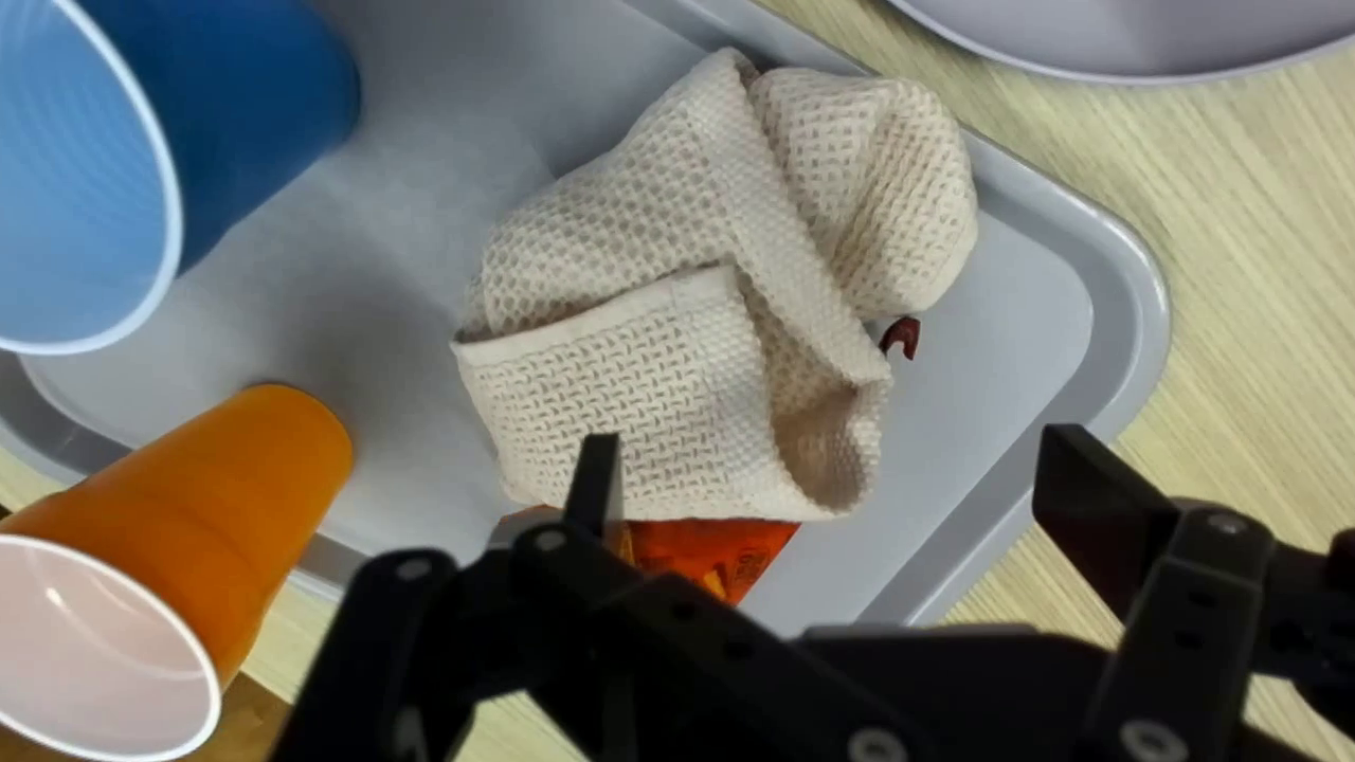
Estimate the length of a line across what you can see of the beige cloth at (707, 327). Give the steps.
Physical span ≈ 13.7 cm
Edges: (673, 519), (754, 70)
Span in the image = √((754 - 673)² + (519 - 70)²) = 456 px
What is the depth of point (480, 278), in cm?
25.2
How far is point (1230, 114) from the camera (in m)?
0.243
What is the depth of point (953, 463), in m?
0.306
